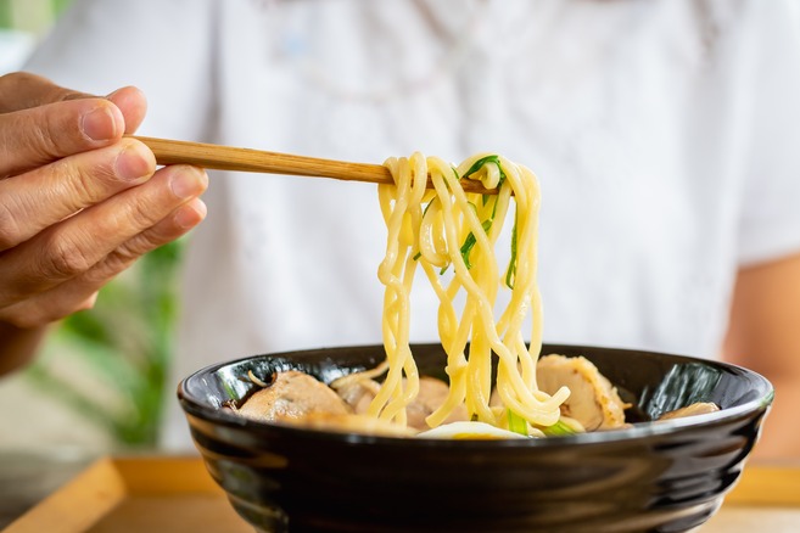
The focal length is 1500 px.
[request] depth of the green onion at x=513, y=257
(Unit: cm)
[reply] 54.7 centimeters
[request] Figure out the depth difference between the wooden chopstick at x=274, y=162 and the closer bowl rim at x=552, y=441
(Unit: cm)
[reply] 10.5 centimeters
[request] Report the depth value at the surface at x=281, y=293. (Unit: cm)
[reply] 82.0 centimeters
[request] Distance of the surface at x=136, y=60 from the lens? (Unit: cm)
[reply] 79.7 centimeters
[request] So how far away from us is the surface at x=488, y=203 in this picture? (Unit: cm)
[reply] 55.4 centimeters
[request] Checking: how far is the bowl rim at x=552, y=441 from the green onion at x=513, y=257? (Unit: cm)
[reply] 14.7 centimeters
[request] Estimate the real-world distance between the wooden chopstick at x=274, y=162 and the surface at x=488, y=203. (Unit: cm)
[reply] 8.5 centimeters
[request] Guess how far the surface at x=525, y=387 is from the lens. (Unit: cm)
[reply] 52.4 centimeters
